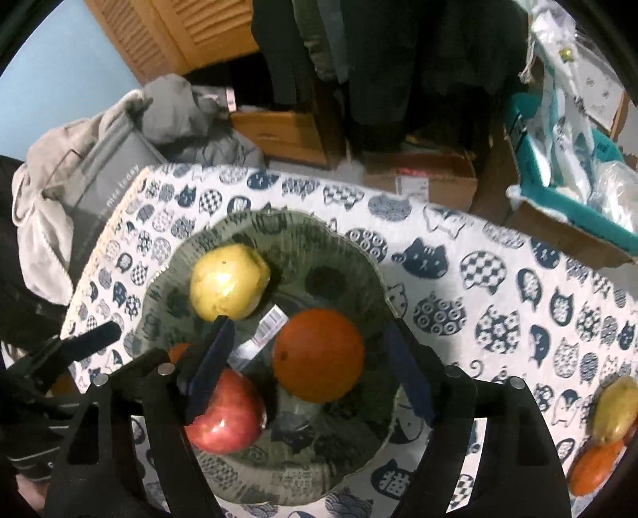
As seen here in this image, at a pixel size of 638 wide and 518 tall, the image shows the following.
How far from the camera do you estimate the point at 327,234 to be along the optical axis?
196 mm

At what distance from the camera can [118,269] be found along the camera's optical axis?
0.31 metres

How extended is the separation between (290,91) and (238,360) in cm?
47.1

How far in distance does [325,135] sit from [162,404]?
70.8cm

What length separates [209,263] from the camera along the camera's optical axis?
7.41 inches

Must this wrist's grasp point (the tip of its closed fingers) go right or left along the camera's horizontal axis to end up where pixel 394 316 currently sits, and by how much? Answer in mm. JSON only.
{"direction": "right", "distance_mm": 51}

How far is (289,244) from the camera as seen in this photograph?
235 millimetres

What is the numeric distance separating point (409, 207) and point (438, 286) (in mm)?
76

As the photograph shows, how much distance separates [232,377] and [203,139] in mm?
721

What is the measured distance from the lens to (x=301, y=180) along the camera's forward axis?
10.11 inches

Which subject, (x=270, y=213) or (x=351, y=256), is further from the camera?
(x=270, y=213)

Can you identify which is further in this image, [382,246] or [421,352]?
[382,246]

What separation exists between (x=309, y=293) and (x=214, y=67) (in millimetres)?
851

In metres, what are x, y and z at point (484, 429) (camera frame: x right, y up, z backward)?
(0.129, -0.126, -0.111)

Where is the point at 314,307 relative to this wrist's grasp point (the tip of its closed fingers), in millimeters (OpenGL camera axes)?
(4, -6, -83)

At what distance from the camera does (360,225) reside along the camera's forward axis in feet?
0.71

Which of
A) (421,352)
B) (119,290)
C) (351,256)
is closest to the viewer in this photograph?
(421,352)

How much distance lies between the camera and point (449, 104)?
1.105ft

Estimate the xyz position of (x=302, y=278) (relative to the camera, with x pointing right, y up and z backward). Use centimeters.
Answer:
(-0.6, -1.9, -22.6)

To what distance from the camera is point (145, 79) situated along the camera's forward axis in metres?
0.62

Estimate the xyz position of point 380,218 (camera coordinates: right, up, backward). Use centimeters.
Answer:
(6.4, 3.6, -21.3)

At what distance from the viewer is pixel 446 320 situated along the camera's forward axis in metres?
0.16

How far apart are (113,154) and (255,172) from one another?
12.89 inches

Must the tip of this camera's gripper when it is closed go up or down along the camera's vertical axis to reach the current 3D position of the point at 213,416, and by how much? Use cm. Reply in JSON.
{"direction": "down", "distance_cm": 7.2}

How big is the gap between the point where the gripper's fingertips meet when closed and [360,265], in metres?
0.07

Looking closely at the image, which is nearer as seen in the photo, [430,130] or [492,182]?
[492,182]

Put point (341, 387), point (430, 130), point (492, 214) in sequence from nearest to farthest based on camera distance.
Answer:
point (341, 387)
point (492, 214)
point (430, 130)
